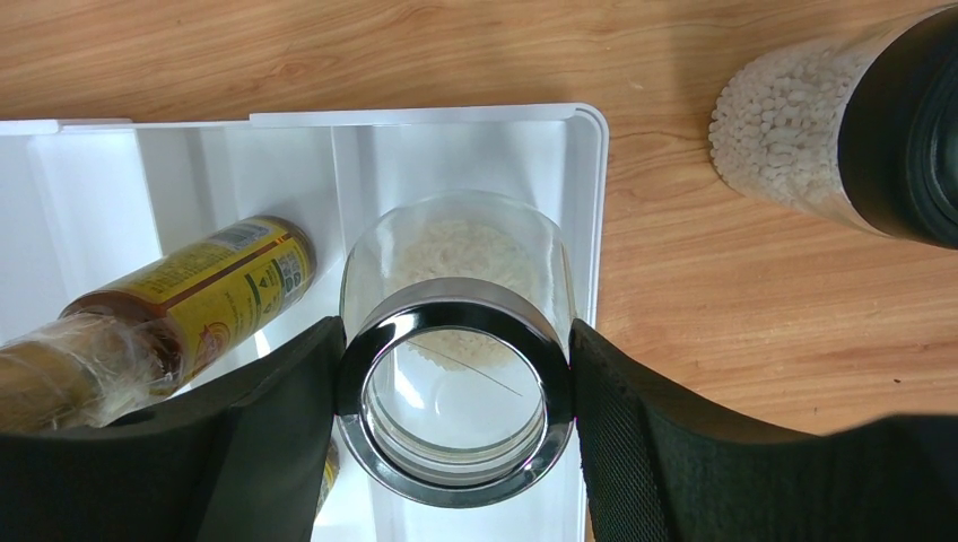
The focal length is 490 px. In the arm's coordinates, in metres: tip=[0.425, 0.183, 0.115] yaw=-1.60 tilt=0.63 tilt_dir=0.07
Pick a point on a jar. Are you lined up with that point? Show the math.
Jar: pixel (453, 392)
Where the gripper would land if lowered vertically: (455, 332)
Offset right in the image ≈ 0.000 m
Offset up in the image ≈ -0.017 m
Image right, in the arm's axes = (cos(yaw), sin(yaw)) = (cos(-1.60), sin(-1.60)) = (-0.029, -1.000)
Image up, in the arm's axes = (-sin(yaw), cos(yaw)) = (1.000, -0.029)
Move = offset right · image right + offset up · image up = 0.000 · (-0.029, -1.000) + (-0.017) · (1.000, -0.029) = (-0.017, 0.000) m
New position = tip + move = (0.425, 0.183) + (-0.017, 0.000) = (0.408, 0.183) m
Distance to move = √((-0.017)² + 0.000²) = 0.017 m
Lined up (within 0.02 m)? 0.017 < 0.02, so yes
